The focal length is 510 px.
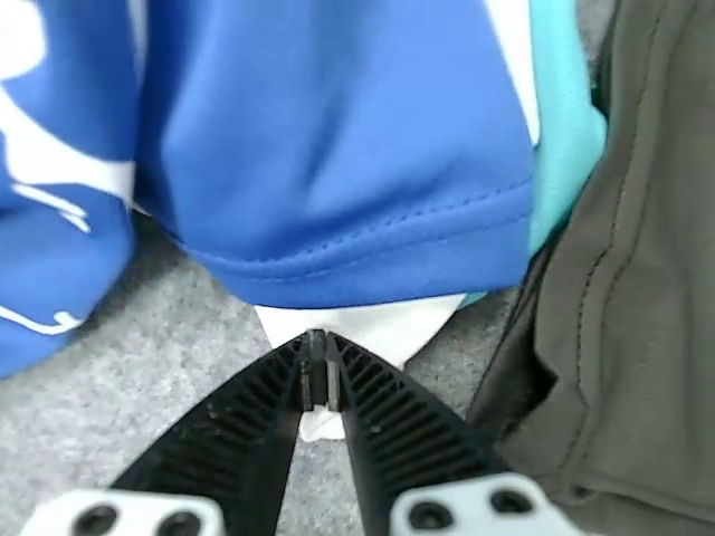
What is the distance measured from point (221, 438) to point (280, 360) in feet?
0.08

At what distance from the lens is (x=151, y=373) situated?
0.13 m

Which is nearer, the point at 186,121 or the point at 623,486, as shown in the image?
the point at 186,121

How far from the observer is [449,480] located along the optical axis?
0.262 ft

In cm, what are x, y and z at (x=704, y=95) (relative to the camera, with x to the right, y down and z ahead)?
(8.1, -3.7, 11.4)

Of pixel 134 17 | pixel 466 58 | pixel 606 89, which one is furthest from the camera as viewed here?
pixel 606 89

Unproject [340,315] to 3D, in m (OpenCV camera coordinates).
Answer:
(-0.001, 0.013, 0.118)

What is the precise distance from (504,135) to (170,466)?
0.08 metres

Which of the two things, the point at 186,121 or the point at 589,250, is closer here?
the point at 186,121

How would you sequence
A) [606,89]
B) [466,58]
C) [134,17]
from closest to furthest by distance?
[134,17] → [466,58] → [606,89]

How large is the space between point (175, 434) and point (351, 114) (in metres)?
0.06

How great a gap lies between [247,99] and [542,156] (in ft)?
0.19

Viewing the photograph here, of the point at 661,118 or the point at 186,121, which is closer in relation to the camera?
the point at 186,121

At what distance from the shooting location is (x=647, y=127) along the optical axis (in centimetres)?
11.2

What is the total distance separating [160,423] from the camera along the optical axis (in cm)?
13.3

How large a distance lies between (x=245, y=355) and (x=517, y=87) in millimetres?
88

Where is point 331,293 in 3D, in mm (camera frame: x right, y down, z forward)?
(-3, 6, 102)

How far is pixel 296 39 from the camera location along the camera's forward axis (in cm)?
7.6

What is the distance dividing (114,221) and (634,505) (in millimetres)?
142

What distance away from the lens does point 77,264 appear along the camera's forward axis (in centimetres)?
10.1

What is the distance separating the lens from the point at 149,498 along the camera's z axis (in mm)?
73

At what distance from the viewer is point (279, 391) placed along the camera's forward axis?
0.342 feet

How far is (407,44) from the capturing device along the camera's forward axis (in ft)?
0.28
